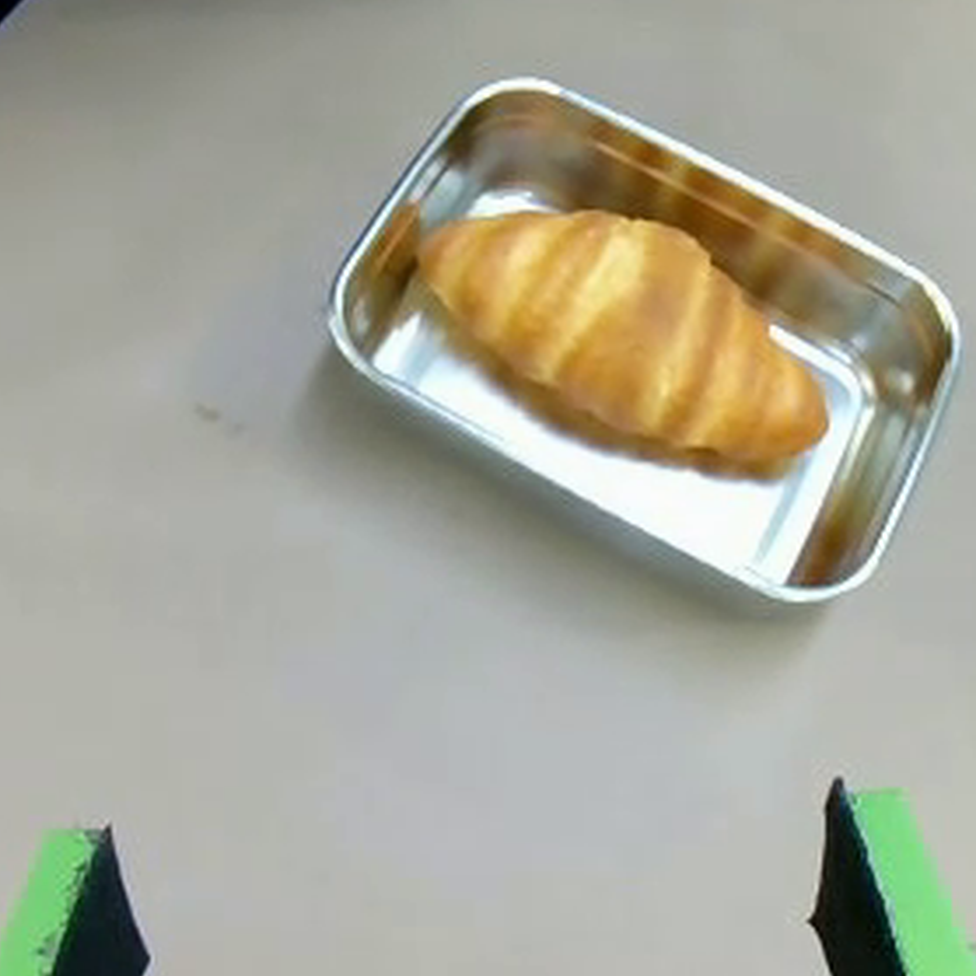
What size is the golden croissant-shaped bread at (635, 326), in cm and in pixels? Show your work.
True size ≈ 14.5 cm
Edge pixels: (436, 231), (824, 417)
Apparent size = sqrt((824 - 436)^2 + (417 - 231)^2) = 430 px
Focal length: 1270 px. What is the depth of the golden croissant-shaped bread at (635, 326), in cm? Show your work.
Depth = focal length * true size / apparent size = 1270 * 14.5 / 430 = 42.8 cm
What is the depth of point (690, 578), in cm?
41.2
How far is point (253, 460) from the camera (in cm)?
41.9
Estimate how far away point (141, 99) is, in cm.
46.9
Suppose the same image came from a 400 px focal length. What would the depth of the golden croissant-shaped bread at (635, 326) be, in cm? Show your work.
Depth = focal length * true size / apparent size = 400 * 14.5 / 430 = 13.5 cm
